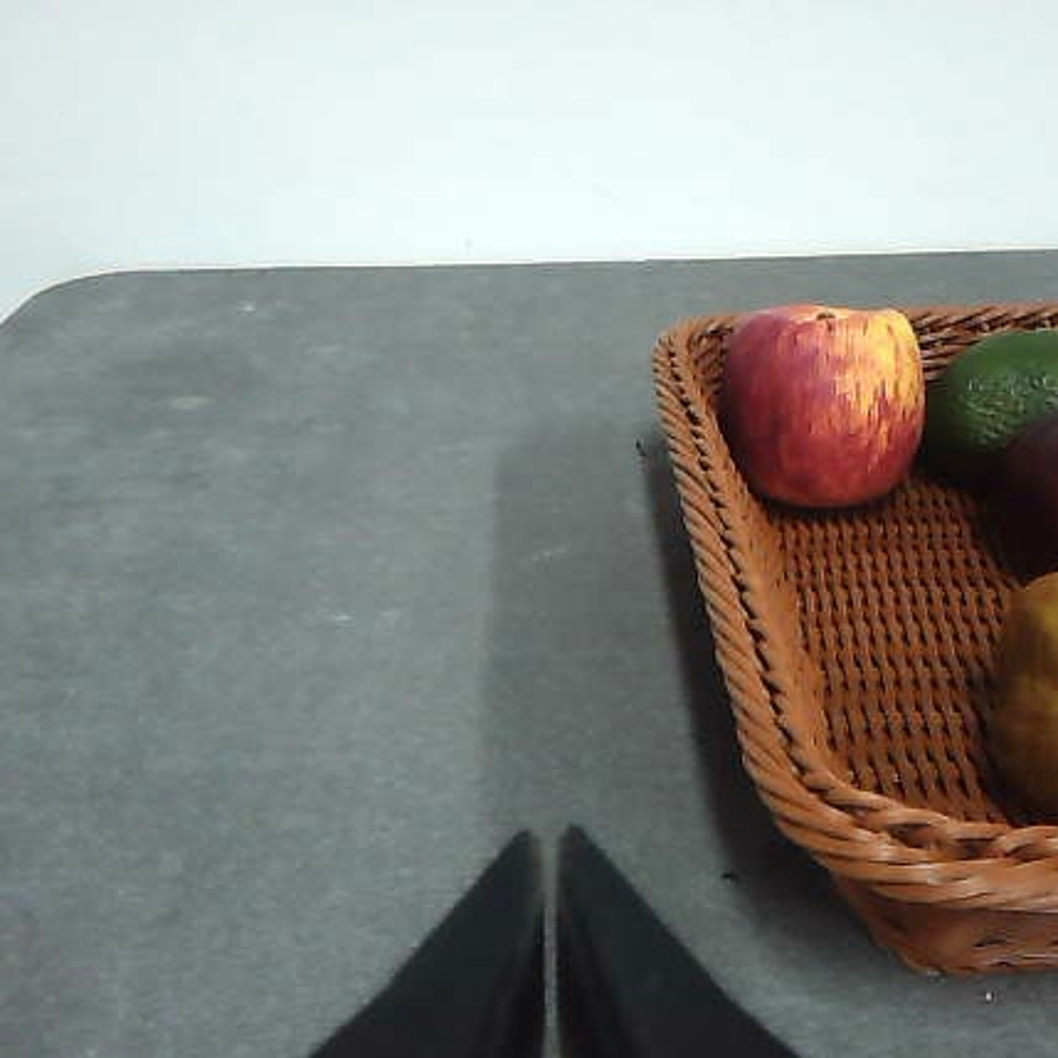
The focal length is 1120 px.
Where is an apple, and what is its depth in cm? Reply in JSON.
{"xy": [820, 405], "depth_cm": 37.1}
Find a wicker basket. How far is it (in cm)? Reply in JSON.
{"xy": [854, 617], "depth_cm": 35.3}
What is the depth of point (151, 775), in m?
0.312
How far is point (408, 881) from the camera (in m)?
0.278
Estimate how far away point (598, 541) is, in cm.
41.8
